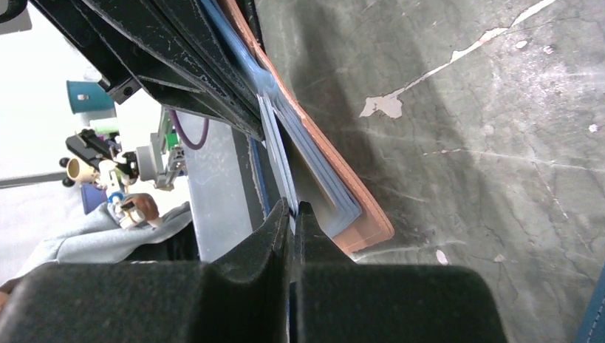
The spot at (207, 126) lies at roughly 0.473 m from the camera.
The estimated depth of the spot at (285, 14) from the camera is 0.250 m.
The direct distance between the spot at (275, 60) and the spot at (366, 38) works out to 0.119 m.
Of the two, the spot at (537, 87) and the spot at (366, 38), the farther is the spot at (366, 38).
